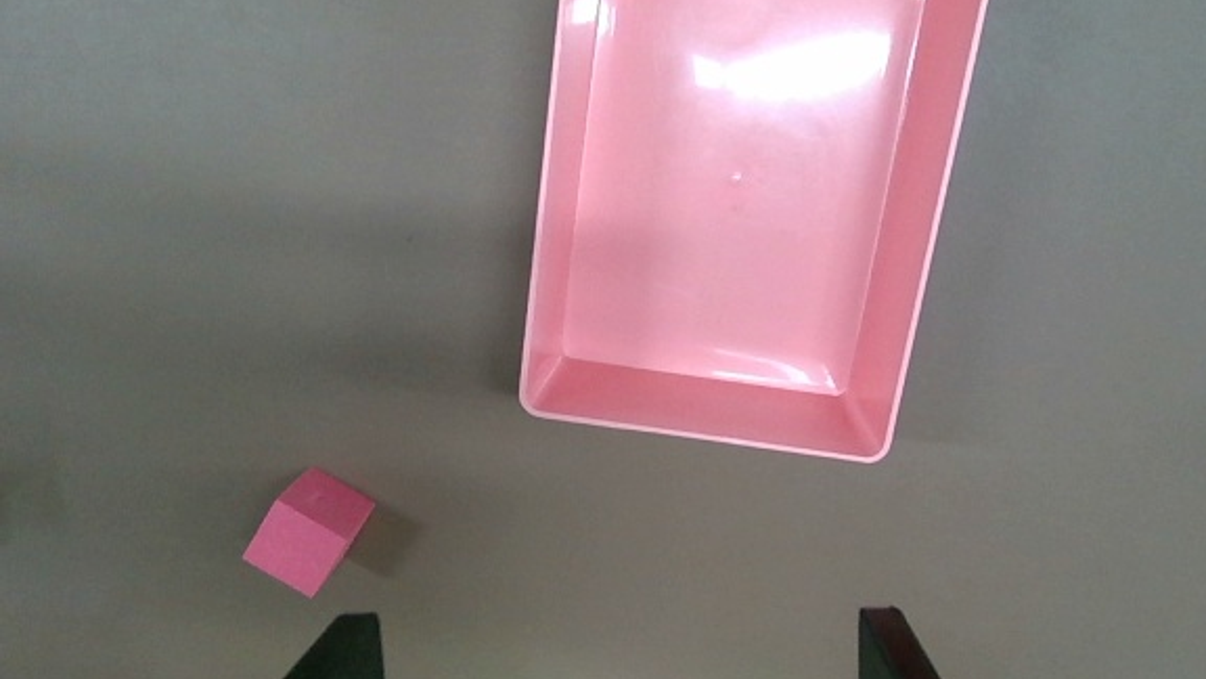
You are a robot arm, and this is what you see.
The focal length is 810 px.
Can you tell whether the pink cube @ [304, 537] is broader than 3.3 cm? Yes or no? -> yes
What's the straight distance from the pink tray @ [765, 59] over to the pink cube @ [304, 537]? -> 48.2 cm
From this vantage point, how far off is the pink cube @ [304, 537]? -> 59.9 cm
